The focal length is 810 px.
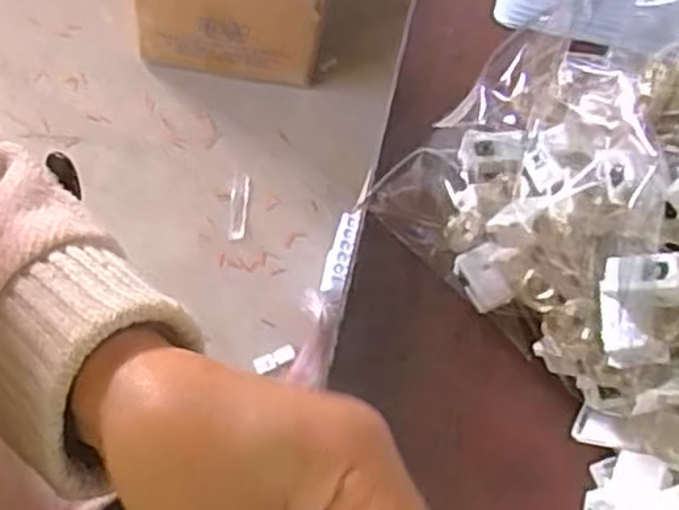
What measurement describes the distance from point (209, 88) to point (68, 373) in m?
1.05

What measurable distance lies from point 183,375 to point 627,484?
0.19m

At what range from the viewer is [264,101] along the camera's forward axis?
1.24 m

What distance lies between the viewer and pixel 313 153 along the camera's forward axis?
121.3 centimetres

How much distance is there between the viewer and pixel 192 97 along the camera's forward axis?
4.059 feet

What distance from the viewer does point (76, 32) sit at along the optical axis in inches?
49.22

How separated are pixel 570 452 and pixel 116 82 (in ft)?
3.42

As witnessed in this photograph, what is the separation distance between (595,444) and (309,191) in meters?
0.87

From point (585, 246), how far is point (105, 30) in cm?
108.8

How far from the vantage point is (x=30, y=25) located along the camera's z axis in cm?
125.6

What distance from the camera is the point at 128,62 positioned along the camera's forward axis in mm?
1239

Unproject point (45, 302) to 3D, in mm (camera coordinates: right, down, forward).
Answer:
(-98, 16, 260)

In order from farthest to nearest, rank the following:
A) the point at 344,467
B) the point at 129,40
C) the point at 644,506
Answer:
the point at 129,40 → the point at 644,506 → the point at 344,467

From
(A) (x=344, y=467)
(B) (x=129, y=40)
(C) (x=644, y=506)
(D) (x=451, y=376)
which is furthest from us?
(B) (x=129, y=40)

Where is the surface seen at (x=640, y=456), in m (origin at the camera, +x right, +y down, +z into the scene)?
(0.115, 0.078, 0.345)

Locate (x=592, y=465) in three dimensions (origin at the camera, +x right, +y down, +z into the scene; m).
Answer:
(0.102, 0.086, 0.359)

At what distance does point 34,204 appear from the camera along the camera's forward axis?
29.8cm

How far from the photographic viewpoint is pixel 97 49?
1.24m

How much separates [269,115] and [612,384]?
3.148 ft

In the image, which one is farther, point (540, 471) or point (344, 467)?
point (540, 471)

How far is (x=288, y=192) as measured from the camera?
1191mm

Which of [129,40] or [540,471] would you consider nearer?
[540,471]
